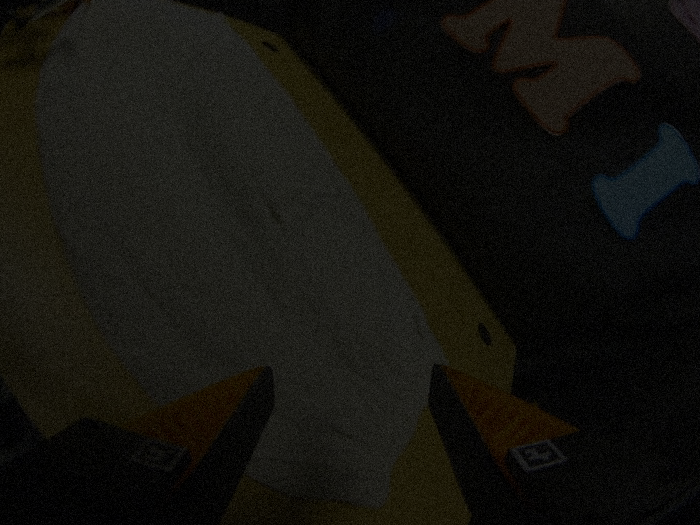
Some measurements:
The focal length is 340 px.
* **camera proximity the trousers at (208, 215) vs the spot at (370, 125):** the trousers at (208, 215)
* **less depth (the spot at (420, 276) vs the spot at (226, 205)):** the spot at (226, 205)
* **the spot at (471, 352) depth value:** 21.7 in
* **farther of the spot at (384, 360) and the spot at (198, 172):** the spot at (384, 360)
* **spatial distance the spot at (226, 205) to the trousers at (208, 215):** 1.1 in
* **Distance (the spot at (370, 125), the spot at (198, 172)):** 20.2 in
